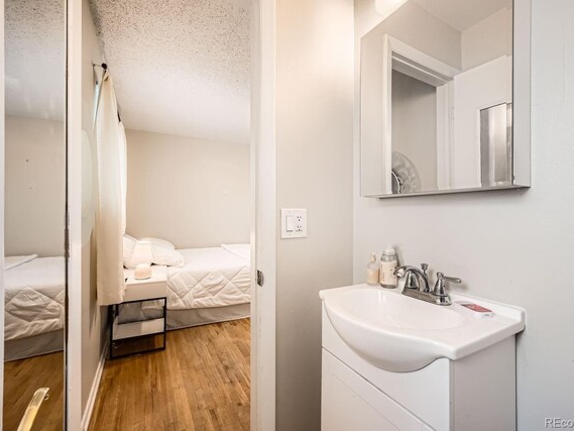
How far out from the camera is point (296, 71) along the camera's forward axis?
42.0 inches

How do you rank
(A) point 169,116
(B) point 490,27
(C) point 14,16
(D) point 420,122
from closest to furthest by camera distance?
(C) point 14,16 → (B) point 490,27 → (D) point 420,122 → (A) point 169,116

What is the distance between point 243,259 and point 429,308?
246 cm

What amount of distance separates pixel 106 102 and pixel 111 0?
612 mm

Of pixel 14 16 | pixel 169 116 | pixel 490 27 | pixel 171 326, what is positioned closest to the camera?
pixel 14 16

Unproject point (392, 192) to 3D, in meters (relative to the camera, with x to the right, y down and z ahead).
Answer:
(0.45, -0.10, 1.04)

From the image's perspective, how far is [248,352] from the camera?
221 cm

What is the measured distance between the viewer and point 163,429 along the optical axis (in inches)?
55.7

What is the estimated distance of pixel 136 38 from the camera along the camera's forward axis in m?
1.78

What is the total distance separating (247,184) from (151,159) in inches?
60.6

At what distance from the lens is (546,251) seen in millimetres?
647

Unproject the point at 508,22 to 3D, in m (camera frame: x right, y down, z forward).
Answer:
(0.64, -0.55, 0.71)

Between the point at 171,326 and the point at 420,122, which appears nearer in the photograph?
the point at 420,122

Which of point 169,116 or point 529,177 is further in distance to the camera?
point 169,116

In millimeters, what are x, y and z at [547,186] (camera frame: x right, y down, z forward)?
(675, -76, 644)

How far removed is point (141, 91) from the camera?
2540 millimetres

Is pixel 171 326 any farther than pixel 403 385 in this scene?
Yes

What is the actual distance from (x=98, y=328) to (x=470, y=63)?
2564 millimetres

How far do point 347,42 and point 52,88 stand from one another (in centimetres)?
123

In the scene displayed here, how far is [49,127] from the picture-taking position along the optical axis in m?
0.83

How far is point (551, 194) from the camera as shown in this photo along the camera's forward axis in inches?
25.1

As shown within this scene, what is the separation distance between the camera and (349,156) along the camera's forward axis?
1.23 meters

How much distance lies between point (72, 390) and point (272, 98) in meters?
1.46
